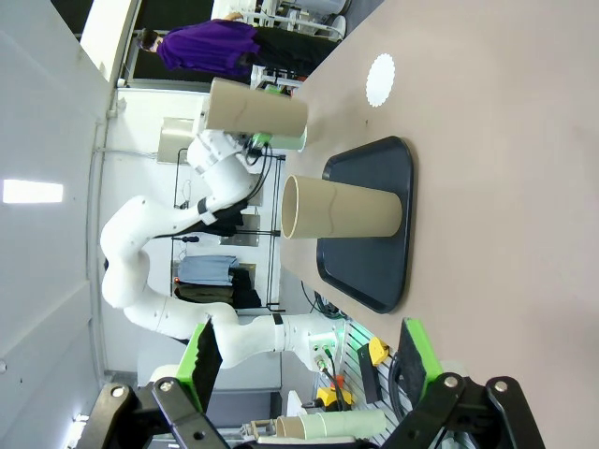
Prompt: Is the point at 229,40 at a shallower depth than the point at 226,348? (yes/no)
Response: no

Prompt: Estimate depth: the point at 417,93. Measure in m. A rough figure will do. Number only.
Response: 0.43

Prompt: Which is farther away in this picture, the point at 76,431 or the point at 340,115?
Response: point at 76,431

